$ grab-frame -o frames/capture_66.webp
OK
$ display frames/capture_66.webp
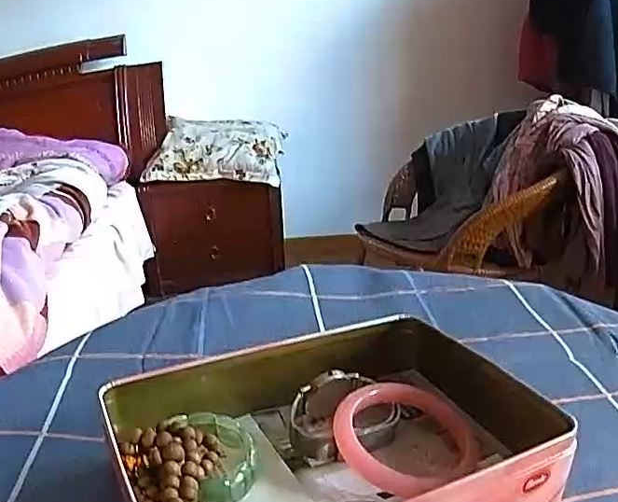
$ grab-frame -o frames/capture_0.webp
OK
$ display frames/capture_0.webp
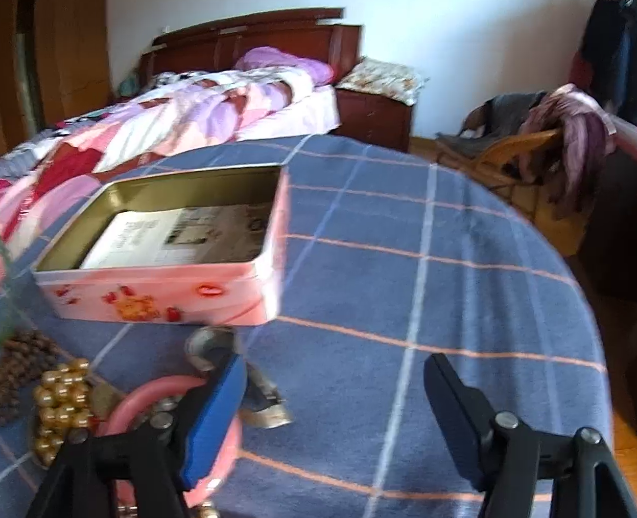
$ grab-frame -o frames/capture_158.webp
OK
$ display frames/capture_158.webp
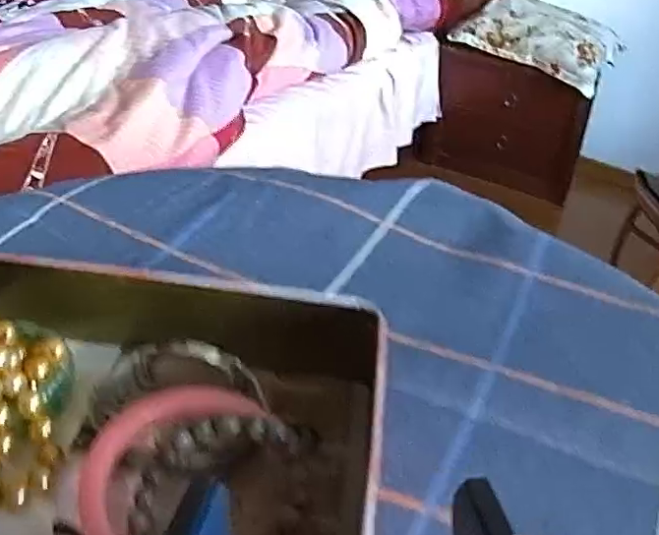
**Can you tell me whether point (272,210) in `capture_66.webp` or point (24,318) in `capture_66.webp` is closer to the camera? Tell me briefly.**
Should be point (24,318) in `capture_66.webp`.

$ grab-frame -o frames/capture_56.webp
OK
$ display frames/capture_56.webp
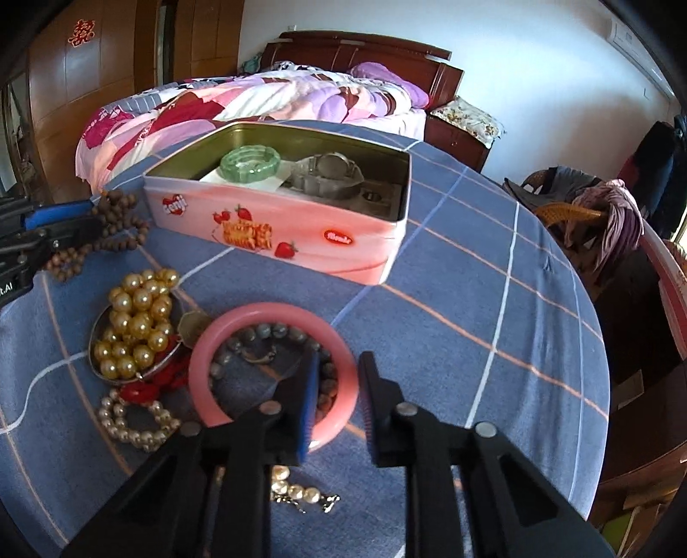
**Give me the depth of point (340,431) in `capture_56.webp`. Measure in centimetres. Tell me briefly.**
Approximately 10.5 cm.

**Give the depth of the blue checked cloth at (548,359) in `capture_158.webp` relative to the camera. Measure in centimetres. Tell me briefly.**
The depth is 27.2 cm.

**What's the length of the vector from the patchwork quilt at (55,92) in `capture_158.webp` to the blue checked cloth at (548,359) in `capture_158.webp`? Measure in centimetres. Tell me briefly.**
I'd say 72.1 cm.

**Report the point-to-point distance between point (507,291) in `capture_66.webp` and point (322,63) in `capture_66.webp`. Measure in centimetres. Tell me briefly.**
Roughly 210.0 cm in a straight line.

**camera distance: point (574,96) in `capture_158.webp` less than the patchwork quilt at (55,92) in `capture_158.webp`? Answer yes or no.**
No

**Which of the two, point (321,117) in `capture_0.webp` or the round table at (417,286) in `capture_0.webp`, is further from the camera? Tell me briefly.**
The more distant is point (321,117) in `capture_0.webp`.

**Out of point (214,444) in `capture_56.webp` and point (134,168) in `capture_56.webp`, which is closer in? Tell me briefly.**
That's point (214,444) in `capture_56.webp`.

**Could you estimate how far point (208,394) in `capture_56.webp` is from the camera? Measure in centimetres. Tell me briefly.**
Estimated at 9.4 cm.

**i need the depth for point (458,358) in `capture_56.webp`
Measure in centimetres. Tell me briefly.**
I'd estimate 13.6 cm.

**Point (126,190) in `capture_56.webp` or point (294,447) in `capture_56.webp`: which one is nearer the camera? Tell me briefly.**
Pretty sure it's point (294,447) in `capture_56.webp`.

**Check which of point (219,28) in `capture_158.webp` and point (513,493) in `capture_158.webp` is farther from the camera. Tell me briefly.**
Point (219,28) in `capture_158.webp` is farther.

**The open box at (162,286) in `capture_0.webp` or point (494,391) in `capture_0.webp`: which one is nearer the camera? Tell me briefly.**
The nearer one is point (494,391) in `capture_0.webp`.

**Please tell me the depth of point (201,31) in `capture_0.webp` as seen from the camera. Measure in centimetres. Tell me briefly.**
Close to 195.2 cm.

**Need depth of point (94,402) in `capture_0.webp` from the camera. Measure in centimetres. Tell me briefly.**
It's roughly 12.5 cm from the lens.

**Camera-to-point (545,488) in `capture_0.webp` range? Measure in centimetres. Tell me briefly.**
Depth: 8.9 cm.

